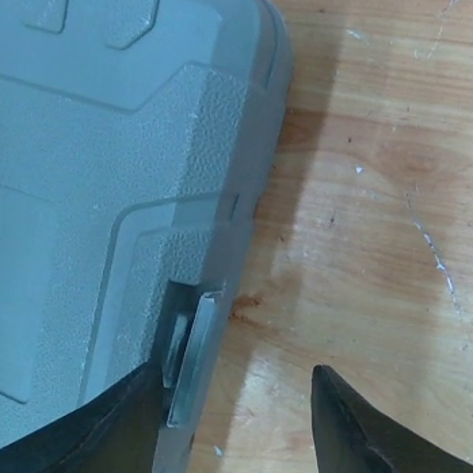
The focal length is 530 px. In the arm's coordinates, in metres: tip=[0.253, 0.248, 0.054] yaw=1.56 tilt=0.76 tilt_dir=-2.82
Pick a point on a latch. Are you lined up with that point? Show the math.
Latch: pixel (190, 347)
Where the gripper would land if it went straight down: (273, 347)
Gap right in the image ≈ -0.015 m
Gap up in the image ≈ 0.008 m
Image right, in the arm's axes = (cos(yaw), sin(yaw)) = (cos(1.56), sin(1.56)) = (0.011, 1.000)
Image up, in the arm's axes = (-sin(yaw), cos(yaw)) = (-1.000, 0.011)
Move = gap right × image right + gap up × image up = -0.015 × (0.011, 1.000) + 0.008 × (-1.000, 0.011) = (-0.008, -0.015) m
Target = tip + move = (0.253, 0.248) + (-0.008, -0.015) = (0.245, 0.233) m
Length of the move = √((-0.008)² + (-0.015)²) = 0.017 m
Lined up (within 0.02 m)? 0.017 < 0.02, so yes
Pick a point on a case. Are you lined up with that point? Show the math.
Case: pixel (73, 149)
Where the gripper would land if it went straight down: (273, 347)
Gap right in the image ≈ -0.044 m
Gap up in the image ≈ 0.064 m
Image right, in the arm's axes = (cos(yaw), sin(yaw)) = (cos(1.56), sin(1.56)) = (0.011, 1.000)
Image up, in the arm's axes = (-sin(yaw), cos(yaw)) = (-1.000, 0.011)
Move = gap right × image right + gap up × image up = -0.044 × (0.011, 1.000) + 0.064 × (-1.000, 0.011) = (-0.064, -0.043) m
Target = tip + move = (0.253, 0.248) + (-0.064, -0.043) = (0.189, 0.205) m
Length of the move = √((-0.064)² + (-0.043)²) = 0.077 m
Lined up (within 0.02 m)? 0.077 ≥ 0.02, so no
